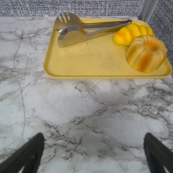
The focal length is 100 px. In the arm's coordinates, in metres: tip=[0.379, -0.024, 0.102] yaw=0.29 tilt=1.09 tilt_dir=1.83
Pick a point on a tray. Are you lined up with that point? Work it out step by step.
Tray: pixel (94, 68)
Where the gripper would land if lowered straight down: (92, 149)
Gap right in the image ≈ -0.001 m
Gap up in the image ≈ 0.157 m
Image right, in the arm's axes = (cos(yaw), sin(yaw)) = (cos(0.29), sin(0.29)) = (0.958, 0.286)
Image up, in the arm's axes = (-sin(yaw), cos(yaw)) = (-0.286, 0.958)
Move = gap right × image right + gap up × image up = -0.001 × (0.958, 0.286) + 0.157 × (-0.286, 0.958) = (-0.046, 0.150) m
Target = tip + move = (0.379, -0.024) + (-0.046, 0.150) = (0.333, 0.126) m
Distance to move = √((-0.046)² + 0.150²) = 0.157 m
Lined up (within 0.02 m)? 0.157 ≥ 0.02, so no
